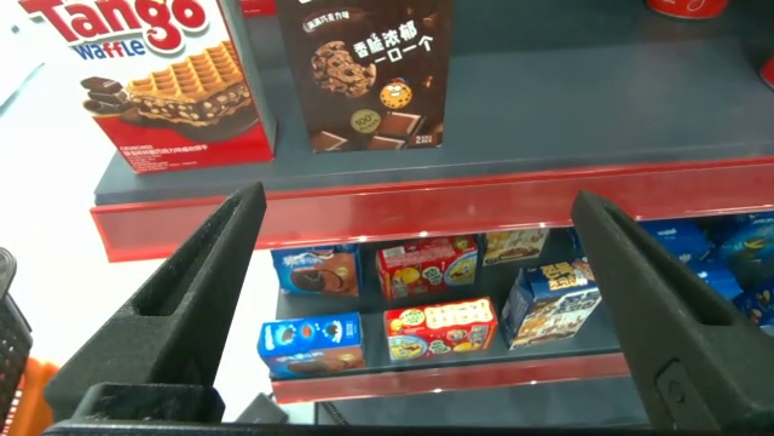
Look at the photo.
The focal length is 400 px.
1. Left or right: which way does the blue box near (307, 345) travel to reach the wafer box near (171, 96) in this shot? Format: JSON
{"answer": "left"}
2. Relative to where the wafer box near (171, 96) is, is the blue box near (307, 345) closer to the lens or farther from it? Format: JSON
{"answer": "farther"}
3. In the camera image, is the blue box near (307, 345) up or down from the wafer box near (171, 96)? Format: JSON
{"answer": "down"}
